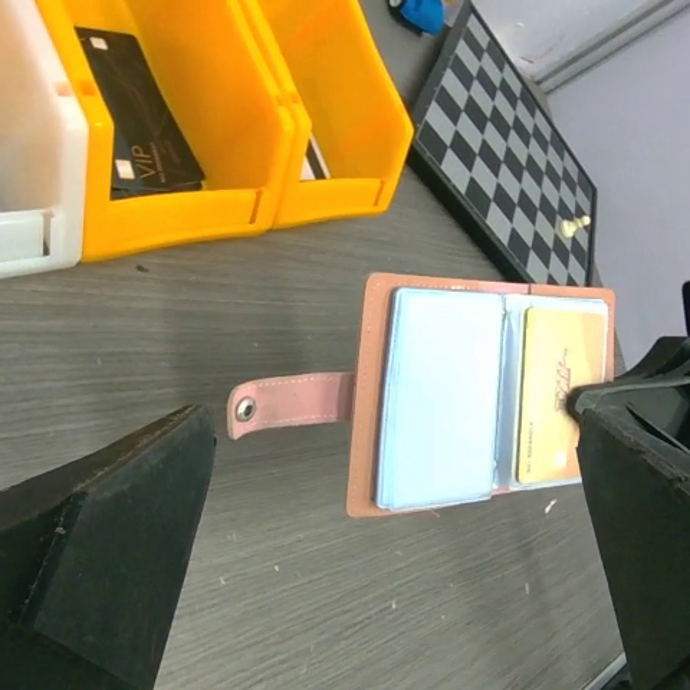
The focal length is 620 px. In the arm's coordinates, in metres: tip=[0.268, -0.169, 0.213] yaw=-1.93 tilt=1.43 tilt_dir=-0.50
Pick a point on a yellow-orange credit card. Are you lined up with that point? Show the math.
Yellow-orange credit card: at (564, 334)
Going straight down, the gripper lands at: (66, 540)
Offset right in the picture ≈ 0.152 m
Offset up in the picture ≈ 0.100 m
Picture right, in the arm's axes = (cos(yaw), sin(yaw)) = (cos(-1.93), sin(-1.93)) = (-0.352, -0.936)
Picture up, in the arm's axes = (-sin(yaw), cos(yaw)) = (0.936, -0.352)
Move = offset right * picture right + offset up * picture up = 0.152 * (-0.352, -0.936) + 0.100 * (0.936, -0.352) = (0.040, -0.177) m
New position = tip + move = (0.268, -0.169) + (0.040, -0.177) = (0.308, -0.346) m
Distance to move = sqrt(0.040^2 + (-0.177)^2) = 0.181 m
Lined up (within 0.02 m)? 0.181 >= 0.02, so no
